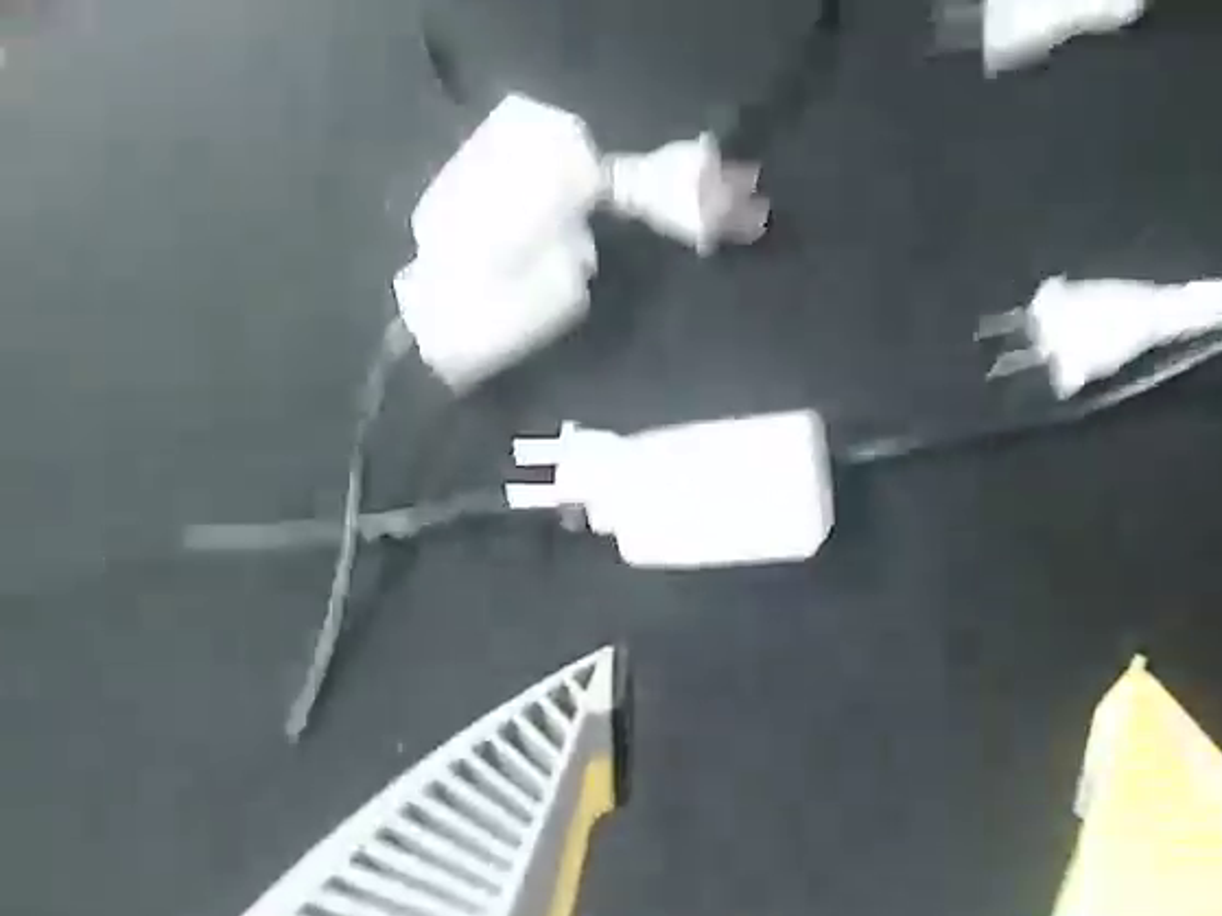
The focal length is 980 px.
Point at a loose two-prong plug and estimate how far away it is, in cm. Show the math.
Pixel: (1126, 322)
Edges: (1093, 278), (1132, 364)
Apparent size = √((1132 − 1093)² + (364 − 278)²) = 94 px
Physical size ≈ 2.3 cm
Distance = focal length × physical size / apparent size = 980 × 2.3 / 94 = 24.0 cm
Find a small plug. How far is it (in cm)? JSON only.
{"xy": [683, 195], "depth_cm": 25.8}
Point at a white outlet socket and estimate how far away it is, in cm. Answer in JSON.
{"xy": [499, 239], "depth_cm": 25.5}
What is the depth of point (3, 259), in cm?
35.4
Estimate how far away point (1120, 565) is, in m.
0.21
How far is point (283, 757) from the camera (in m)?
0.25
